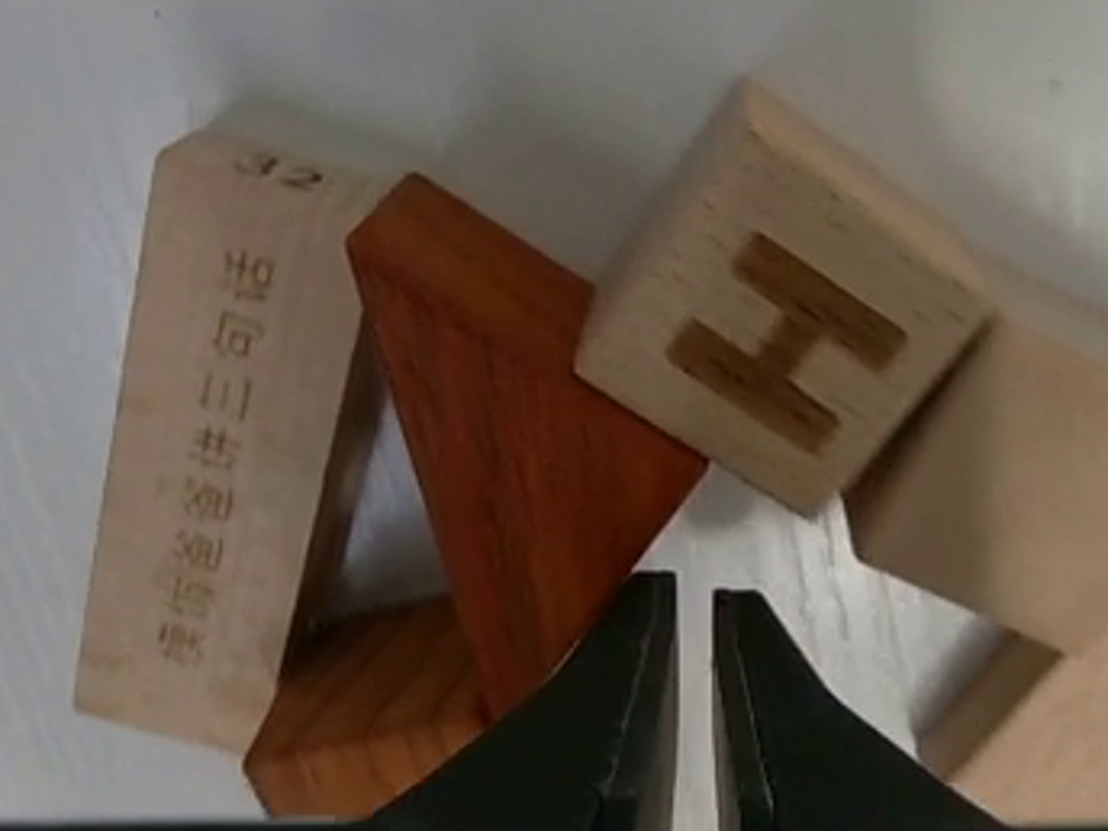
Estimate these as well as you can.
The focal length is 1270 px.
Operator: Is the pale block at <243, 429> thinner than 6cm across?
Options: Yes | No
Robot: Yes
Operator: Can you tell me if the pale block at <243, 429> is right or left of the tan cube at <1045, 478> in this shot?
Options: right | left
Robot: left
